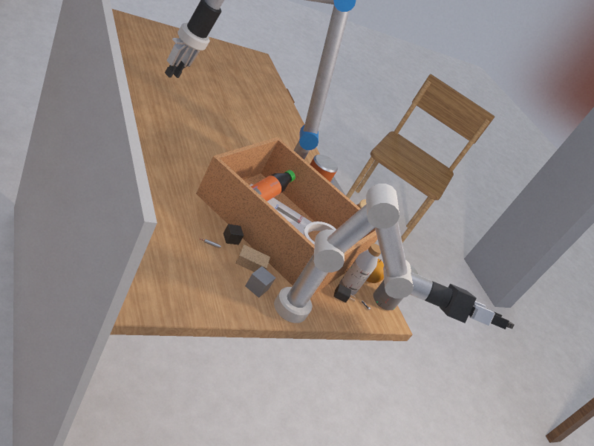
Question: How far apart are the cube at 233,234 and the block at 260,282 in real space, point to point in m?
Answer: 0.15 m

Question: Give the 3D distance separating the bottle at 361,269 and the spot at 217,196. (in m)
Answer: 0.38 m

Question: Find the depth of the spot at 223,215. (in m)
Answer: 1.48 m

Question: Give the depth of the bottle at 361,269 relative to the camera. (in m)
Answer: 1.44 m

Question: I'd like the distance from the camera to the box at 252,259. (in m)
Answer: 1.38 m

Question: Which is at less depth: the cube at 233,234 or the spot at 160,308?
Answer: the spot at 160,308

